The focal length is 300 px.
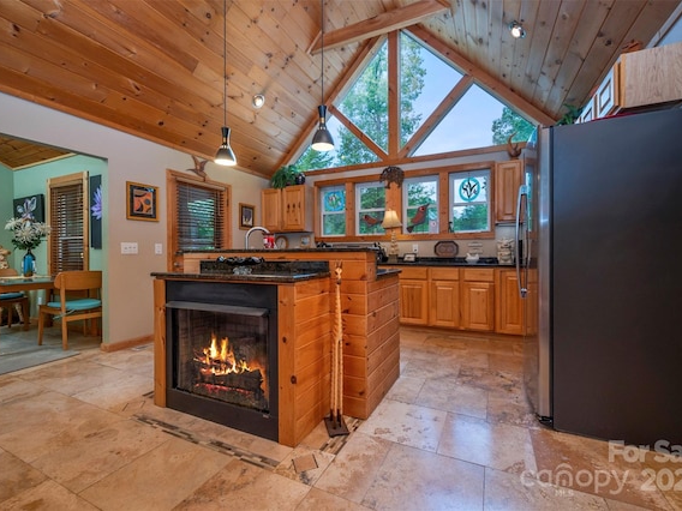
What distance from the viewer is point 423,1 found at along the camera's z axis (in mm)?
3677

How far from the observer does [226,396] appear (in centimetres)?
195

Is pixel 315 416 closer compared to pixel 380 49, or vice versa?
pixel 315 416

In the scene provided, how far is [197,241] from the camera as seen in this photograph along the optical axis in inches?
179

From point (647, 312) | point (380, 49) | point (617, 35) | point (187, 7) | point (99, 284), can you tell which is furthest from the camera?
point (380, 49)

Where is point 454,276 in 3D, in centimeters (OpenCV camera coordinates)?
(146, 27, 384)

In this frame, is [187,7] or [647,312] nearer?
[647,312]

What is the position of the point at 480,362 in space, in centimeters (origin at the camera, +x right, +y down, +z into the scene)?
(138, 105, 295)

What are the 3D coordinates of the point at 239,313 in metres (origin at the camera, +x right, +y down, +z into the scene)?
(-0.58, 0.34, 1.78)

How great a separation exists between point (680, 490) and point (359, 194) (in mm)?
4495

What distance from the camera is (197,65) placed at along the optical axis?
3458mm

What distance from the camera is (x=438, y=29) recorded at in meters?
4.11

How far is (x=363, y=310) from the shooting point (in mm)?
1974

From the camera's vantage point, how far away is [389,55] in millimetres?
4750

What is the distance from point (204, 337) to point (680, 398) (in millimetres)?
2763

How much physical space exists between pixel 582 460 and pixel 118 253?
436 centimetres

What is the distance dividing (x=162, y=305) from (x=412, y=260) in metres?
3.33

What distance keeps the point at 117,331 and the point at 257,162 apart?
10.5ft

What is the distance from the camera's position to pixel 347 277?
2007mm

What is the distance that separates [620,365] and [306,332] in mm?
1752

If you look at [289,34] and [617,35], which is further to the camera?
[289,34]

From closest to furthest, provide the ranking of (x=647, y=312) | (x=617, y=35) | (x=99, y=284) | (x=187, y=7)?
(x=647, y=312), (x=617, y=35), (x=187, y=7), (x=99, y=284)

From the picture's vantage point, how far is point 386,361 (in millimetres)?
2316
